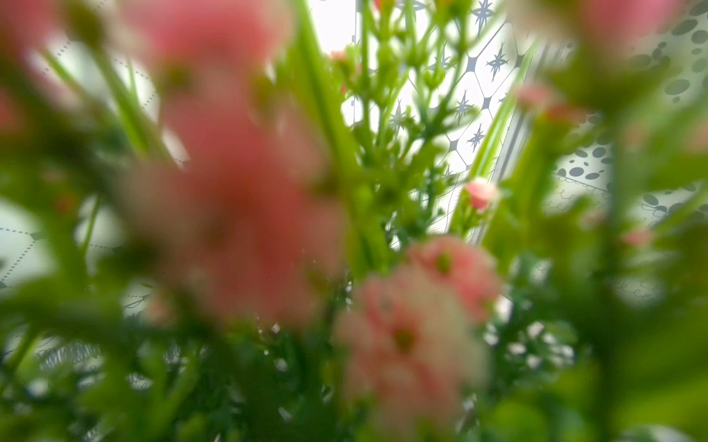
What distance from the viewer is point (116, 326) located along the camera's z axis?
0.256ft

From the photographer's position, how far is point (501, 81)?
0.388m

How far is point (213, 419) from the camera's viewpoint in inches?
3.13

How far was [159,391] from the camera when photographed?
81 mm

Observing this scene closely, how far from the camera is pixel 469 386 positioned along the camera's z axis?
0.083 m

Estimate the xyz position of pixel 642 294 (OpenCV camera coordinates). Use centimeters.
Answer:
(7.7, 2.0, 6.5)

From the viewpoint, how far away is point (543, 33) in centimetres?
7.6

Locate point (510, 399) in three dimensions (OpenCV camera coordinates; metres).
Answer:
(0.050, 0.053, 0.076)

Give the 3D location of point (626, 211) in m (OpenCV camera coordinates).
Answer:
(0.078, -0.001, 0.070)

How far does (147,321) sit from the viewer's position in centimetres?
8.0

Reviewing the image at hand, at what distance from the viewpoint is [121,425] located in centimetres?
7.2

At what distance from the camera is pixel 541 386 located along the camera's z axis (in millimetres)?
71
